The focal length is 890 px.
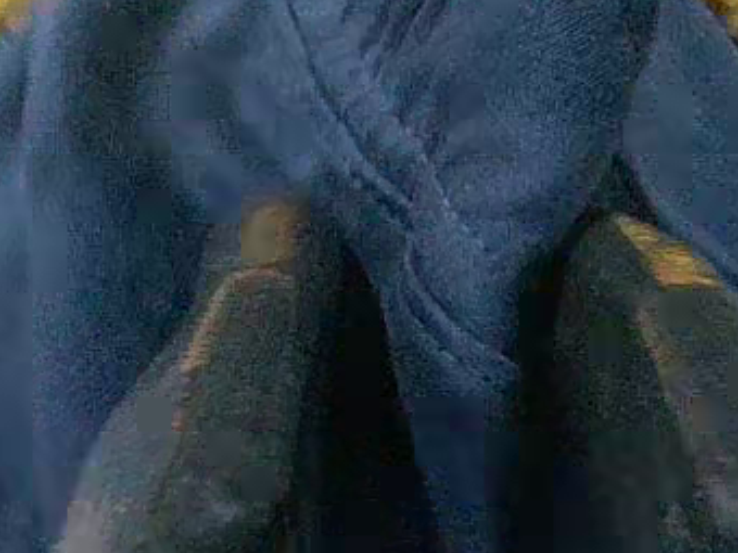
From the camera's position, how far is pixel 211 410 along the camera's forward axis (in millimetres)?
64

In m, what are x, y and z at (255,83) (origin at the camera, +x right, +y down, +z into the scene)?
(-0.015, -0.025, 0.114)

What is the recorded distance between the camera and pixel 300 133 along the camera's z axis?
0.349ft

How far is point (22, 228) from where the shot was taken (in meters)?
0.115

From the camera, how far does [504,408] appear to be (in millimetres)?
85

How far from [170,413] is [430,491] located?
0.034m

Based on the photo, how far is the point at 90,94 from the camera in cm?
11.0

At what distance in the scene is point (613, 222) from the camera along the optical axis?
3.38 inches

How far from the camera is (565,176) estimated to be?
0.281 feet

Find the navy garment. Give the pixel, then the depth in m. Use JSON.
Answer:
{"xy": [424, 59], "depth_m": 0.098}

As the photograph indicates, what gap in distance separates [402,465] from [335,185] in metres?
0.031

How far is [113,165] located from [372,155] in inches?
1.27

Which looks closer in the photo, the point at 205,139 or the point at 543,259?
the point at 543,259

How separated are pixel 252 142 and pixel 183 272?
0.061 feet

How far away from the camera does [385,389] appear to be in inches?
3.59

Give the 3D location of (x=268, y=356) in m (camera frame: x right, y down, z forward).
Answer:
(-0.008, 0.006, 0.068)

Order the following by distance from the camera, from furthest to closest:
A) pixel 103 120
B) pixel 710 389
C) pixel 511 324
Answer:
1. pixel 103 120
2. pixel 511 324
3. pixel 710 389
